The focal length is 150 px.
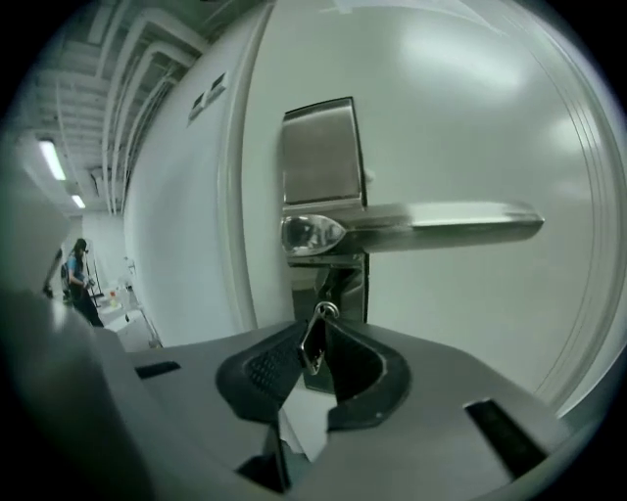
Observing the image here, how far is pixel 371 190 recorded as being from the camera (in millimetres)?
114

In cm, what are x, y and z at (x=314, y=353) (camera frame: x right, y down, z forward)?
(0.1, 8.3, 10.2)

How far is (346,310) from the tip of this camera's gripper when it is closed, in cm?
4.4

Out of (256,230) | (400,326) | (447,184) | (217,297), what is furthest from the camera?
(217,297)

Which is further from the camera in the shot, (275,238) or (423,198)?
(275,238)

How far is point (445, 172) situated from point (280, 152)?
0.499ft

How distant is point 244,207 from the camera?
0.154 meters

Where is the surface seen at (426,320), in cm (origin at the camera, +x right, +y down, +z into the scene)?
(10.6, 6.9, 11.1)

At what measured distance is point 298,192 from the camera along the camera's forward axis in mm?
124

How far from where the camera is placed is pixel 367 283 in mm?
121

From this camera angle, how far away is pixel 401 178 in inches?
4.16

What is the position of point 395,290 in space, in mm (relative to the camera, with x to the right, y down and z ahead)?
(71, 38, 118)

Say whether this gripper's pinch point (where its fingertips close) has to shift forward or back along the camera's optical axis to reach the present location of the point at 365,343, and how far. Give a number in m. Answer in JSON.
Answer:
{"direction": "back", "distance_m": 0.040}

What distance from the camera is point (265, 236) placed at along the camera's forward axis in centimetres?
14.8

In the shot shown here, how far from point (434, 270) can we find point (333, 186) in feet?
0.366

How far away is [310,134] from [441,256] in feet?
0.513

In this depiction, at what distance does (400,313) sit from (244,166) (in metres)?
0.222

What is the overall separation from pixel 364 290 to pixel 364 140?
0.425 feet

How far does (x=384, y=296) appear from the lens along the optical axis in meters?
0.121

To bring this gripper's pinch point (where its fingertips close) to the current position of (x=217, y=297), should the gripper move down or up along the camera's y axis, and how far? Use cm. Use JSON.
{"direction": "down", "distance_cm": 7.5}

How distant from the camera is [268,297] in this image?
0.156 m

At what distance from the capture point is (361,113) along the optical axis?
106 mm

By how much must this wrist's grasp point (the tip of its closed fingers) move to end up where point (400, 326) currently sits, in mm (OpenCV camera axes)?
(88, 22, 13)

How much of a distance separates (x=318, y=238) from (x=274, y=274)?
0.067m

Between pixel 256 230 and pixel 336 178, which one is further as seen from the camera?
pixel 256 230

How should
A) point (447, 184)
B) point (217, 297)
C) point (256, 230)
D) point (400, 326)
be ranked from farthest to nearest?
point (217, 297) → point (256, 230) → point (400, 326) → point (447, 184)

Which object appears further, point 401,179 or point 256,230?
point 256,230
